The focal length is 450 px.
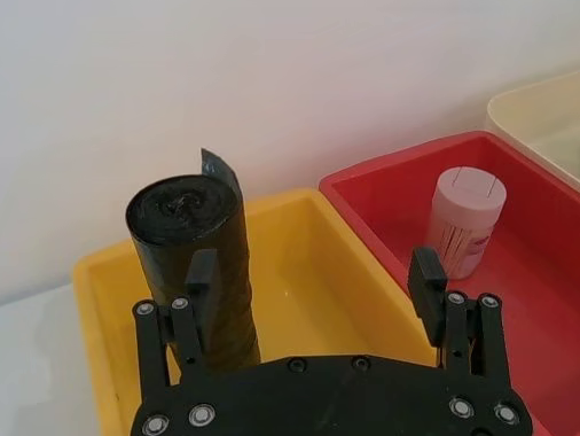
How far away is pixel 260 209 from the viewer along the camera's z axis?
0.346 meters

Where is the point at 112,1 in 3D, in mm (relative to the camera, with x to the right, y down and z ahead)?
(-105, -129, 272)

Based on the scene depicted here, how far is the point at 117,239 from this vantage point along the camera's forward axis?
381mm

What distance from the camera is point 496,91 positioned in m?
0.482

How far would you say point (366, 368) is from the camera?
11.2 centimetres

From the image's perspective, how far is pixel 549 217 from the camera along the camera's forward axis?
0.382 m

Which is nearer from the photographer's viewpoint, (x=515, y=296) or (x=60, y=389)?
(x=60, y=389)

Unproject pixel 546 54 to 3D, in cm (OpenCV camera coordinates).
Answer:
(28.3, -18.0, 48.2)

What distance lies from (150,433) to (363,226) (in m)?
0.253

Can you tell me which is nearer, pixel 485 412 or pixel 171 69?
pixel 485 412

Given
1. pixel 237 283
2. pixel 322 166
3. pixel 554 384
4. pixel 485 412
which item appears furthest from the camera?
pixel 322 166

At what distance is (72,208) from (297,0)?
0.744ft

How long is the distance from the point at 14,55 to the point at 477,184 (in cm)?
31.9

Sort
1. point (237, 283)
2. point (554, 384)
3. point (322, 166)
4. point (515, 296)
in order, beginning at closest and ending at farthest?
point (237, 283) < point (554, 384) < point (515, 296) < point (322, 166)

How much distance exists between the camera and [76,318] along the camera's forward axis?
364 mm

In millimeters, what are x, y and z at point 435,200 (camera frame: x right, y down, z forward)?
(116, -14, 356)

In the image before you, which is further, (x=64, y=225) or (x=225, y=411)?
(x=64, y=225)

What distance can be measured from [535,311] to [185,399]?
340 millimetres

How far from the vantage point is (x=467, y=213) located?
328mm

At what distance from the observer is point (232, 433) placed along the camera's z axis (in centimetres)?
9.8

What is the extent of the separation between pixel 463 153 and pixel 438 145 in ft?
0.094

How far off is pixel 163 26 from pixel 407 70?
0.222 m

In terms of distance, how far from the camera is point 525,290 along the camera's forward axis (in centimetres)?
37.4
